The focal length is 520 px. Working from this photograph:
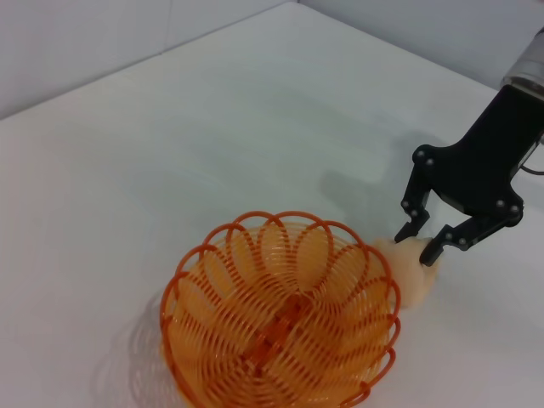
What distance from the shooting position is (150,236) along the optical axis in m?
0.396

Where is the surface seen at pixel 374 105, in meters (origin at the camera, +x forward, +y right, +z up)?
(0.680, 0.141, 0.132)

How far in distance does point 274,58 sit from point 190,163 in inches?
11.48

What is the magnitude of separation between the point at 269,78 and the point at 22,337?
1.472ft

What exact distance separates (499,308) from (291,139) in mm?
260

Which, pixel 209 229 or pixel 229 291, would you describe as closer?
pixel 229 291

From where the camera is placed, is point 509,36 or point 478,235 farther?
point 509,36

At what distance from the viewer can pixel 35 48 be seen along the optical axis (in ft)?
1.459

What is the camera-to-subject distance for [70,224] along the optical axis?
15.11 inches

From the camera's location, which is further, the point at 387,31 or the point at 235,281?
the point at 387,31

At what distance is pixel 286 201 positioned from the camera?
0.476 meters

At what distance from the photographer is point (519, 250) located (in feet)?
1.702

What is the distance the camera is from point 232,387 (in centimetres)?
31.3

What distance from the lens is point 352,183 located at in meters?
0.528

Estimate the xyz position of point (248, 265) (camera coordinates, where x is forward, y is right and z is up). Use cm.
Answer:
(36.4, -1.2, -4.2)

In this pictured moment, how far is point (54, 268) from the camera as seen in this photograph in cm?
35.1

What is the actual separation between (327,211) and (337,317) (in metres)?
0.137

